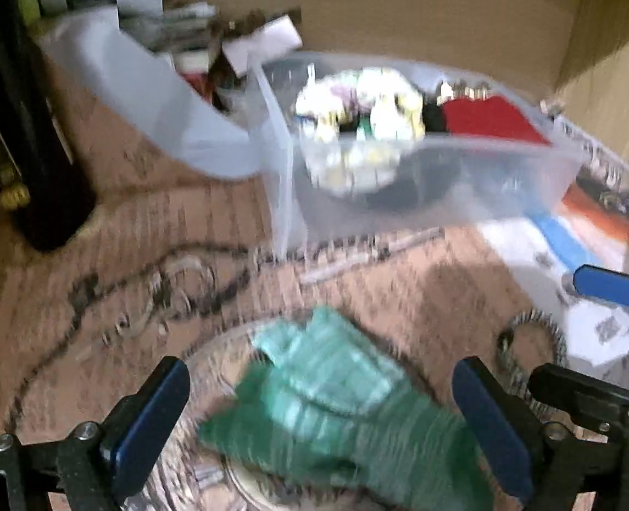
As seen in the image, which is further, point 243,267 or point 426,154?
point 243,267

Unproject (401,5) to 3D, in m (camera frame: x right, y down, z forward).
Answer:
(0.102, -0.302, 0.316)

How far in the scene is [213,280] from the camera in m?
0.18

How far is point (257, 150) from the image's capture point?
9.57 inches

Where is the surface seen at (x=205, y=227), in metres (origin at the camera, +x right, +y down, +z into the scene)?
(-0.071, -0.019, 0.213)

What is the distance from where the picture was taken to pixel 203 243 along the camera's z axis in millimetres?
203

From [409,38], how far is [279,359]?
1.329 feet

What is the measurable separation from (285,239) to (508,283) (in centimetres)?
14.2

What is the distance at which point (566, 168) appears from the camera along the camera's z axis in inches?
8.14

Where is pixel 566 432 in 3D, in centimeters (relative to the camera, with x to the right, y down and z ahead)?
(6.2, 4.3, 5.8)

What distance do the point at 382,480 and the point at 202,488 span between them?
69mm

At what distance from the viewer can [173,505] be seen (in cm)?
9.7

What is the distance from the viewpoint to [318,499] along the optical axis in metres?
0.10

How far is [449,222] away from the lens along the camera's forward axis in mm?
221

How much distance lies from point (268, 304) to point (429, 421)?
102 millimetres

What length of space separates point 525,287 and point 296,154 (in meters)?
0.17

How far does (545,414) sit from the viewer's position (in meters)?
0.13

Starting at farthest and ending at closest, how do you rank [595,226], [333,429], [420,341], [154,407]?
[595,226] → [420,341] → [333,429] → [154,407]

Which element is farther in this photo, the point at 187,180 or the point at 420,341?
the point at 187,180

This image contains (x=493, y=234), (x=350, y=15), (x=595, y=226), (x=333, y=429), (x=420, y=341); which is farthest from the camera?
(x=350, y=15)

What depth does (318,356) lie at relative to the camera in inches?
5.25

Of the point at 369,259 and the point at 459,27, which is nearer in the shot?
the point at 369,259

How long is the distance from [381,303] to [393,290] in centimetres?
1.2
